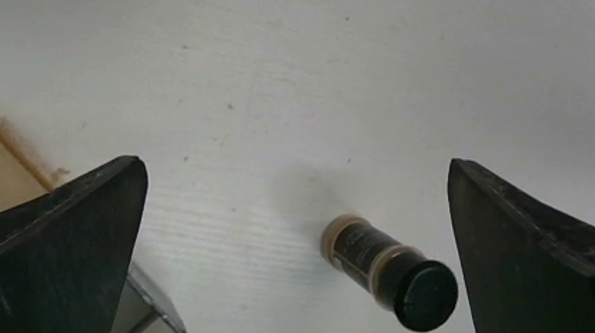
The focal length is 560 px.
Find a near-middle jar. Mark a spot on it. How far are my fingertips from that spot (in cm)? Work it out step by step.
Where the fingertips would meet: at (294, 170), depth ≈ 14.9 cm
Near-middle jar: at (390, 273), depth ≈ 31.4 cm
Ahead = object depth − fingertip depth = 31.4 − 14.9 = 16.5 cm
Right of the fingertips ≈ 4.9 cm
Down from the fingertips ≈ 7.7 cm
Distance = √(ahead² + right² + down²) = √(16.5² + 4.9² + 7.7²) = 18.9 cm
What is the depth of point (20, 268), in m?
0.088
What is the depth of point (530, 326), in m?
0.092
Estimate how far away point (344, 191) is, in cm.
39.7
